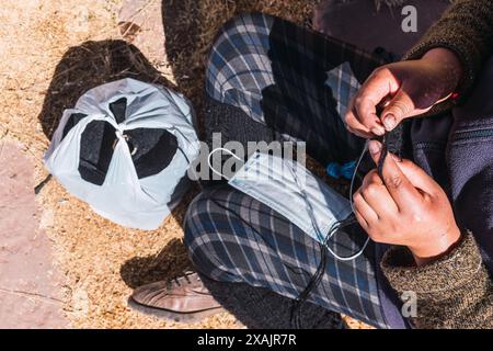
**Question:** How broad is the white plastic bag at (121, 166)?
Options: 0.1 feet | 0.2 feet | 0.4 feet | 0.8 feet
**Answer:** 0.8 feet

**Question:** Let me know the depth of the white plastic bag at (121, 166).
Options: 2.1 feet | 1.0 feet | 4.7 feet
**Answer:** 4.7 feet

